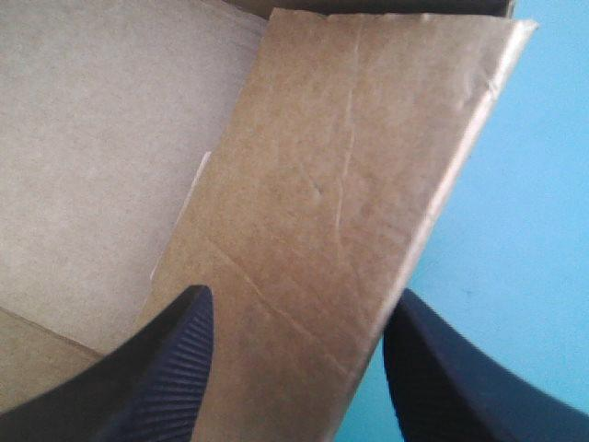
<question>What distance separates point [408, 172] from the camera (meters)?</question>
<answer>0.111m</answer>
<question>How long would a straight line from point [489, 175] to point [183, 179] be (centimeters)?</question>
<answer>13.9cm</answer>
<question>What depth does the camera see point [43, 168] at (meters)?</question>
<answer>0.219m</answer>
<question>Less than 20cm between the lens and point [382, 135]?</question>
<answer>Yes</answer>
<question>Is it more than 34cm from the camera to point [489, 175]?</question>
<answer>No</answer>
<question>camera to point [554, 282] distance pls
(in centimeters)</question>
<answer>20.5cm</answer>
